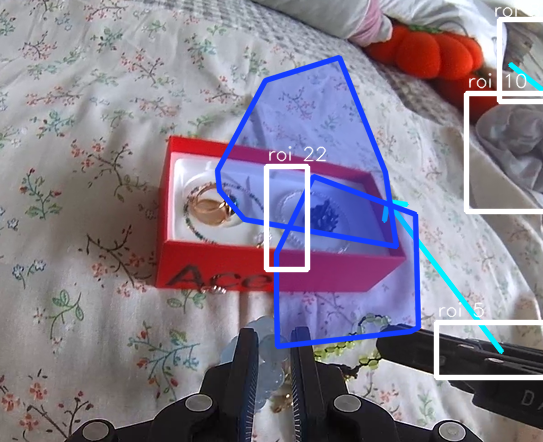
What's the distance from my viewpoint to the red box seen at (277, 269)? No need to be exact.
22 cm
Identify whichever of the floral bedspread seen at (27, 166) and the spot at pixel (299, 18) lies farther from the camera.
The spot at pixel (299, 18)
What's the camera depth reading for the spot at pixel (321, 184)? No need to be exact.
28 cm
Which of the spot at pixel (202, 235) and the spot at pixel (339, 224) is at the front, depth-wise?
The spot at pixel (202, 235)
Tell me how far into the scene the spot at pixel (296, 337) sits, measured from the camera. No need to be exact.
11 cm
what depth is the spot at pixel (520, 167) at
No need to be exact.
62 cm
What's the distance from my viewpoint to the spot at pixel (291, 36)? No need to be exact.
55 cm
